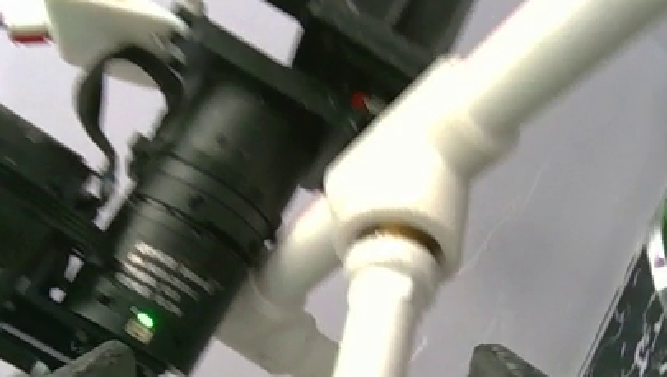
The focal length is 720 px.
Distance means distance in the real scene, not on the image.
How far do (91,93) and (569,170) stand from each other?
612 millimetres

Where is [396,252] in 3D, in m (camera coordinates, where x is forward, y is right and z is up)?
(0.193, 0.017, -0.018)

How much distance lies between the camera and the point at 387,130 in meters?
0.220

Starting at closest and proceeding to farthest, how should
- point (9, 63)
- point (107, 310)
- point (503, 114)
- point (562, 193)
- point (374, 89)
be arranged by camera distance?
point (503, 114) < point (107, 310) < point (374, 89) < point (9, 63) < point (562, 193)

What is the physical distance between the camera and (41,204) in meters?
0.236

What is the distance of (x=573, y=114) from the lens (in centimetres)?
80.0

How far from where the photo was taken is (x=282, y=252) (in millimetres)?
273

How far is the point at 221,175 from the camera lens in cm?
26.0

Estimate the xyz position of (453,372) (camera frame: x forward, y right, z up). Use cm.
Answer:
(70.6, 12.2, -18.7)

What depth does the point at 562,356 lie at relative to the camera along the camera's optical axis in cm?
72.0

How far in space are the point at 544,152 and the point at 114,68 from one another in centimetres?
57.9

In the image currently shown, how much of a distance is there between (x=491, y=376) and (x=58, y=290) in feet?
0.564

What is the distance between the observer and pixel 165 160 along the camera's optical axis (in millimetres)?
264

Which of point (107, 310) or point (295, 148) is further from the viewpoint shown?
point (295, 148)

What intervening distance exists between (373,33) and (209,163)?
73 mm

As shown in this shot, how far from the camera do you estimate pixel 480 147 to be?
0.205m

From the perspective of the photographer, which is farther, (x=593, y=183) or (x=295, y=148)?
(x=593, y=183)

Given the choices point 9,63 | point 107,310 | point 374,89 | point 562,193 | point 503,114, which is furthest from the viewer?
point 562,193

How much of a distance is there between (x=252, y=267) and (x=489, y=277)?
50.1 centimetres

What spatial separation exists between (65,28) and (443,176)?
6.34 inches

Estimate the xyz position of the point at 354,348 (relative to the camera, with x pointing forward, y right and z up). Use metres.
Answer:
(0.180, 0.006, -0.041)

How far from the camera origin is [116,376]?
13.4 cm

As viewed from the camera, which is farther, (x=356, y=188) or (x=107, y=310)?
(x=107, y=310)
